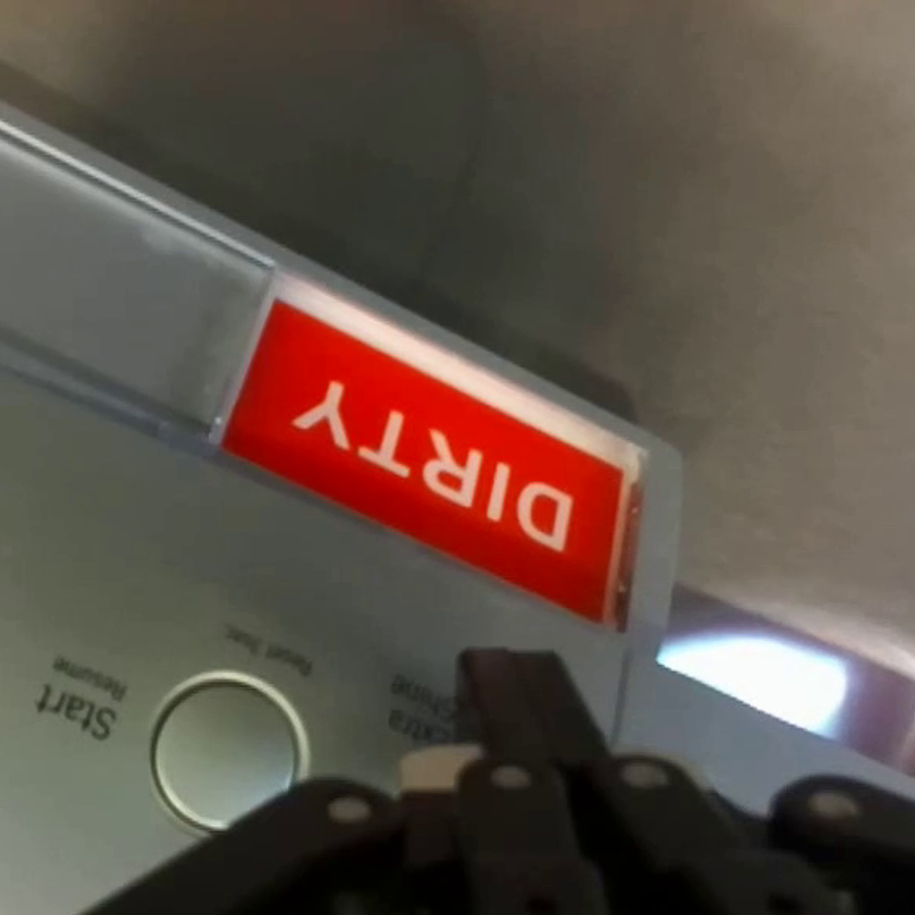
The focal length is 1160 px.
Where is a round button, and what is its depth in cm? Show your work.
Position in the image: (227, 738)
Opposite edges: (157, 784), (287, 705)
Apparent size = √((287 − 157)² + (784 − 705)²) = 152 px
Real size ≈ 2.2 cm
Depth = focal length × real size ÷ apparent size = 1160 × 2.2 ÷ 152 = 16.8 cm
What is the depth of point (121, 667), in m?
0.163
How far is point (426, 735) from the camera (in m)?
0.175
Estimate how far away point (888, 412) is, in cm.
28.3
